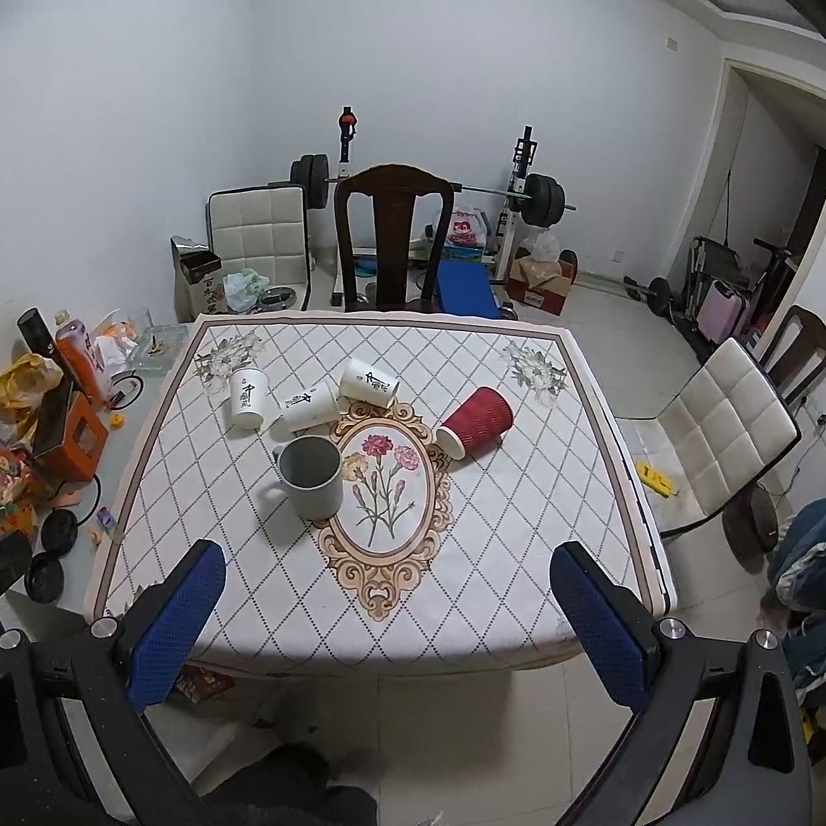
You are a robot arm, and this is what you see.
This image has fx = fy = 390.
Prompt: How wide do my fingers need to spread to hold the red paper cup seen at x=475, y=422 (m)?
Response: In reality, the red paper cup seen at x=475, y=422 is 0.08 m wide.

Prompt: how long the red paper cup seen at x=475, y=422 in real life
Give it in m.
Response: The actual length of the red paper cup seen at x=475, y=422 is close to 0.13 m.

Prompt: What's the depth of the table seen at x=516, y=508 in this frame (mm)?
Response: The camera sees the table seen at x=516, y=508 at a depth of 581 mm.

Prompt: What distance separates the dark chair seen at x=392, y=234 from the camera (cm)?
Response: The dark chair seen at x=392, y=234 is at a depth of 130 cm.

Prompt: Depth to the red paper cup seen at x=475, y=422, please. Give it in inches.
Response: The distance from the camera to the red paper cup seen at x=475, y=422 is 24 in.

